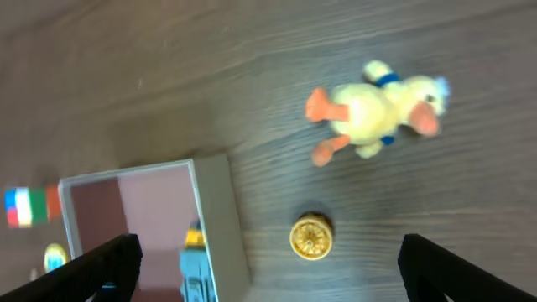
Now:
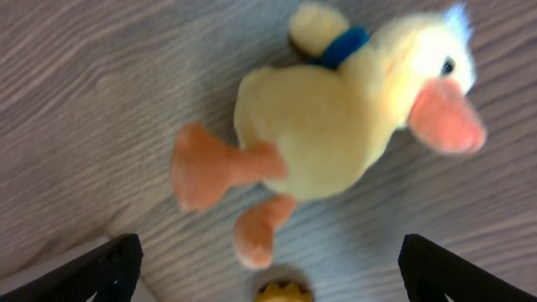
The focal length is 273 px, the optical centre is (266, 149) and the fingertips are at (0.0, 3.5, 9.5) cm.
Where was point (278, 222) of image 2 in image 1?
[337, 147]
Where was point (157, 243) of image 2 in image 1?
[252, 168]
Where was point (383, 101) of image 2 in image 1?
[398, 105]
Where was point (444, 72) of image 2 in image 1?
[427, 100]
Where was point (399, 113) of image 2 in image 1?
[404, 113]
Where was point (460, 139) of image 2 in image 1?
[427, 126]
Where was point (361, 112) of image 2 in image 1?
[387, 105]
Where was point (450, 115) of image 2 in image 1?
[425, 115]
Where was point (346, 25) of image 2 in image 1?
[390, 72]
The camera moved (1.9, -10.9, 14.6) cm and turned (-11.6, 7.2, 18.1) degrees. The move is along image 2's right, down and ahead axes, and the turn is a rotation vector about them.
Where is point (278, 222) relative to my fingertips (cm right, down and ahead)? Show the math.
In image 1: (337, 147)
Lens distortion: small
With the camera's turn undone = (337, 147) rotated by (11.6, -7.2, -18.1) degrees = (290, 75)
Parallax in y = 75 - 222 = -147 px
Pixels from centre = 75 - 149 = -74 px
Depth = (focal length * move down - pixels from centre * move ahead) / parallax = (273 * (-10.9) - (-74) * 14.6) / (-147) = (-2975.7 - (-1080.4)) / (-147) = -1895.3 / (-147) = 12.9 cm
Right of the camera = (x - centre x) * depth / focal length = (278 - 266) * 12.9 / 273 = 0.6 cm
Down from the camera = (y - centre y) * depth / focal length = (222 - 149) * 12.9 / 273 = 3.4 cm
From the fingertips = (right, down, depth) - fingertips = (0.6, 3.4, 12.9) - (0.0, 3.5, 9.5) = (0.6, -0.1, 3.4) cm
Between the fingers? no
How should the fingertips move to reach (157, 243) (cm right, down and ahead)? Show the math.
In image 1: (252, 168)
Lens distortion: small
With the camera's turn undone = (252, 168) rotated by (11.6, -7.2, -18.1) degrees = (215, 122)
Parallax in y = 122 - 243 = -121 px
Pixels from centre = 122 - 149 = -27 px
Depth = (focal length * move down - pixels from centre * move ahead) / parallax = (273 * (-10.9) - (-27) * 14.6) / (-121) = (-2975.7 - (-394.2)) / (-121) = -2581.5 / (-121) = 21.3 cm
Right of the camera = (x - centre x) * depth / focal length = (157 - 266) * 21.3 / 273 = -8.5 cm
Down from the camera = (y - centre y) * depth / focal length = (243 - 149) * 21.3 / 273 = 7.3 cm
From the fingertips = (right, down, depth) - fingertips = (-8.5, 7.3, 21.3) - (0.0, 3.5, 9.5) = (-8.5, 3.8, 11.8) cm
Between the fingers? no
